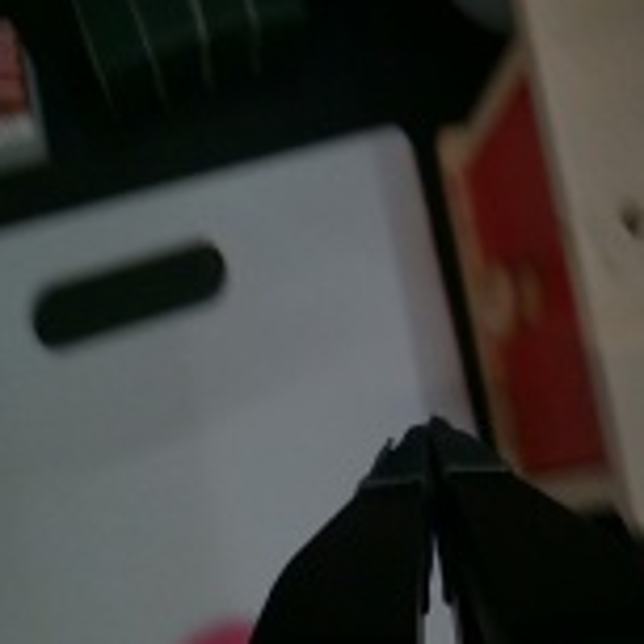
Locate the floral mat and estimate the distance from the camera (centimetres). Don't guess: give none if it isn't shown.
none
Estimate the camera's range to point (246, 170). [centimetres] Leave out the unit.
31.2
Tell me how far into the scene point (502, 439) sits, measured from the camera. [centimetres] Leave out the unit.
30.1
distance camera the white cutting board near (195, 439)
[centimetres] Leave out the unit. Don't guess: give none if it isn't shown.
29.1
